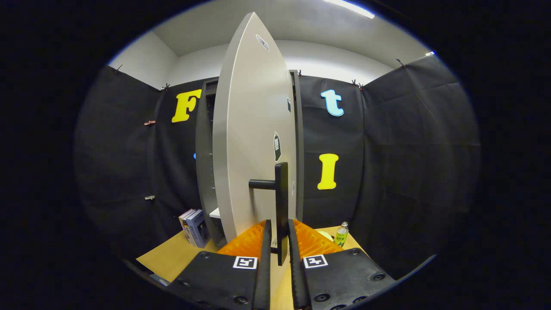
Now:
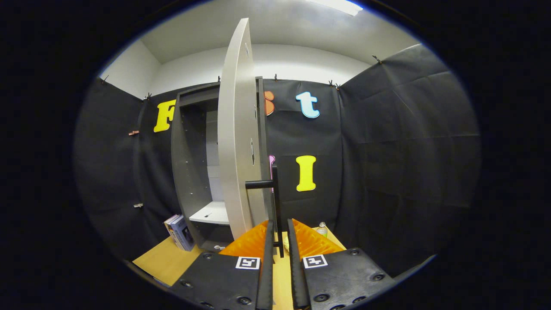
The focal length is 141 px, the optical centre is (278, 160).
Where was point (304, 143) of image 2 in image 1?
[328, 141]
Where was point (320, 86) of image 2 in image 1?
[343, 85]
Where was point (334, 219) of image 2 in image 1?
[350, 220]
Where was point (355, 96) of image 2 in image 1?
[379, 97]
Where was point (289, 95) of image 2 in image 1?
[314, 92]
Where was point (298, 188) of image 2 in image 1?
[318, 186]
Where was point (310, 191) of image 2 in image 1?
[330, 190]
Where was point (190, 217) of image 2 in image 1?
[210, 213]
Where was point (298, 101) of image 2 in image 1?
[323, 98]
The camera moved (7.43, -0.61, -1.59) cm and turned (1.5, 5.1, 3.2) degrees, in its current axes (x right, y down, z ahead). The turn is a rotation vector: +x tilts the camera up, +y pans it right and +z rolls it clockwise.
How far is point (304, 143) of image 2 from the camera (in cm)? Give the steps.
Same point in image 1: (328, 141)
Lens distortion: small
With the camera's turn undone = (328, 141) rotated by (-1.5, -5.1, -3.2) degrees = (313, 143)
Disparity in x = 313 − 304 = 9 px, too small to triangulate
Estimated depth ≈ 103.9 cm
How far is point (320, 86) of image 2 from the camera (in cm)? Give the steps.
Same point in image 1: (343, 85)
Lens distortion: too large to triangulate
Estimated depth ≈ 109.2 cm
